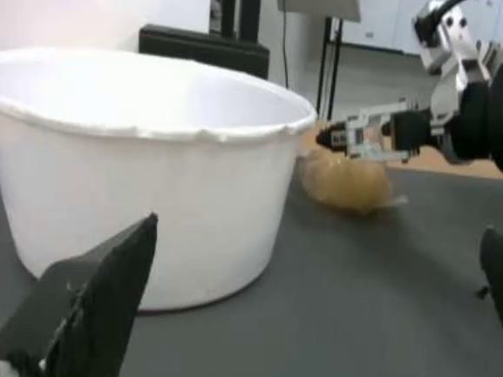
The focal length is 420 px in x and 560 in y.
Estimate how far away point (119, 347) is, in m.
0.107
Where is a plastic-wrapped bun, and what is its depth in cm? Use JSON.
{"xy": [342, 182], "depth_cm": 44.2}
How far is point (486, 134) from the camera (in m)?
0.340
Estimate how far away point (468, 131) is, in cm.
35.0
